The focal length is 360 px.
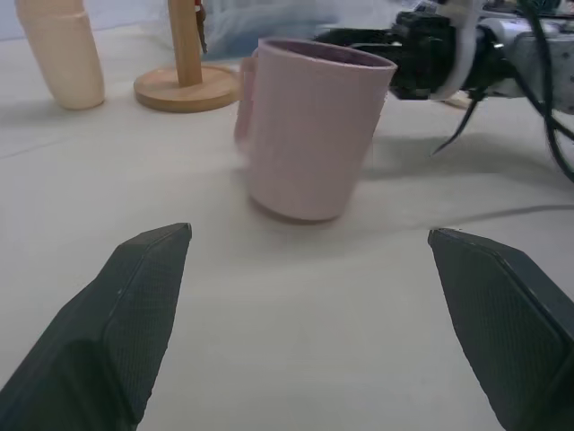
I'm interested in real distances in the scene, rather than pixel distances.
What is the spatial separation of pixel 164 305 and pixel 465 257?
0.234ft

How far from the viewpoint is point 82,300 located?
0.203ft

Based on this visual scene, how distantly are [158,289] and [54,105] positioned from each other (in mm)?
402

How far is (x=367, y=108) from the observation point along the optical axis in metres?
0.191

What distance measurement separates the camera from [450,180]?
0.283 m

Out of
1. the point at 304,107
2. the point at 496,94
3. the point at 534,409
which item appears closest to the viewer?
the point at 534,409

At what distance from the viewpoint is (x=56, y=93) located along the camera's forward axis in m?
0.365

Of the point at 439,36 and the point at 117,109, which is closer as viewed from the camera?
the point at 439,36

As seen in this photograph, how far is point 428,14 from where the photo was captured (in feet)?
0.821

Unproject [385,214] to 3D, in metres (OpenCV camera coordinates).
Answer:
(0.068, -0.002, 0.245)

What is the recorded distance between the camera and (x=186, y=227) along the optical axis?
97 mm

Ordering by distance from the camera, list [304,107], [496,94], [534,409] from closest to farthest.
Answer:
[534,409]
[304,107]
[496,94]

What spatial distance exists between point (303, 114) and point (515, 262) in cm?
13.8

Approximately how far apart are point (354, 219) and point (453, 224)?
0.068m

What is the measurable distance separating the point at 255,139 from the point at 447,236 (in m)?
0.147

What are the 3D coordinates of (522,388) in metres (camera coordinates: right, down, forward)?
(0.042, 0.031, 0.063)

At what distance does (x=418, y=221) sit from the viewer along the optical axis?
0.241 meters

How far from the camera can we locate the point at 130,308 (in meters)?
0.064

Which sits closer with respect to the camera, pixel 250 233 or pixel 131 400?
pixel 131 400

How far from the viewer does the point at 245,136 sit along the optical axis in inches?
9.84

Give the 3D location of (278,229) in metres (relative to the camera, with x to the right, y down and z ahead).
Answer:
(-0.005, 0.008, 0.228)
